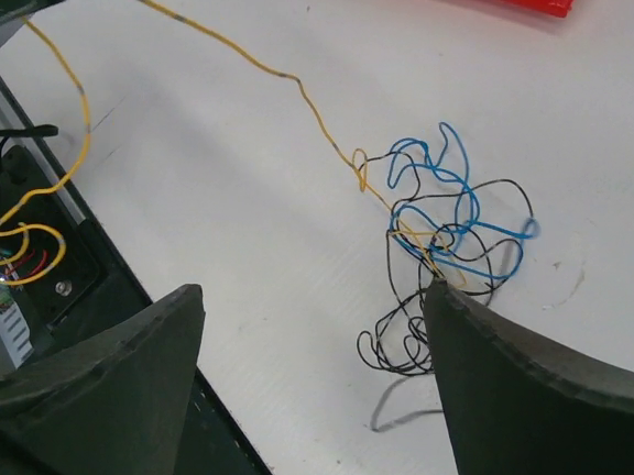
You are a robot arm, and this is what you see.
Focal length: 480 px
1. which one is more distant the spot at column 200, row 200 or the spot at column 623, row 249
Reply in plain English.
Looks like the spot at column 200, row 200.
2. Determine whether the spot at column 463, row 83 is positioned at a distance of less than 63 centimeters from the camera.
yes
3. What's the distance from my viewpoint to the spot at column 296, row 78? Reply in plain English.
Around 41.4 centimeters.
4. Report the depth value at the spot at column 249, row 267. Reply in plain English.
37.5 centimeters or so.
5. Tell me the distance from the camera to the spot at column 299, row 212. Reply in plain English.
Estimated at 37.5 centimeters.
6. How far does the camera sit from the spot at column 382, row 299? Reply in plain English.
About 33.6 centimeters from the camera.
